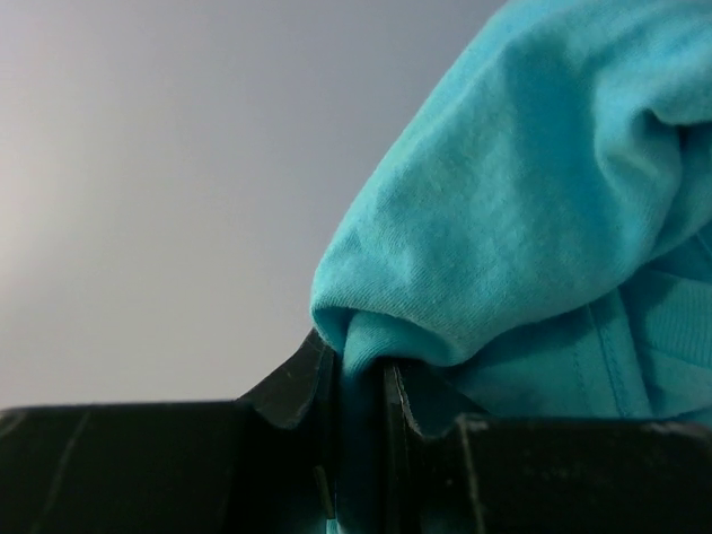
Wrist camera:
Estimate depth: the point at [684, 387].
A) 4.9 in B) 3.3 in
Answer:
A)
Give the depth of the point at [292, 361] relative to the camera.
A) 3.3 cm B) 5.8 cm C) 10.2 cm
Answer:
C)
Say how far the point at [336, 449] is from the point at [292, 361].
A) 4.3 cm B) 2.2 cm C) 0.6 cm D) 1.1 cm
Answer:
B)
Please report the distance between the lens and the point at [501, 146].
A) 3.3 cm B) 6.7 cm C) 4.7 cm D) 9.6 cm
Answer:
D)
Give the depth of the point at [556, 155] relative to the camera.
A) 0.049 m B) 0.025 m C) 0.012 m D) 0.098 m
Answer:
D)
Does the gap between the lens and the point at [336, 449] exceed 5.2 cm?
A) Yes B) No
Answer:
A)
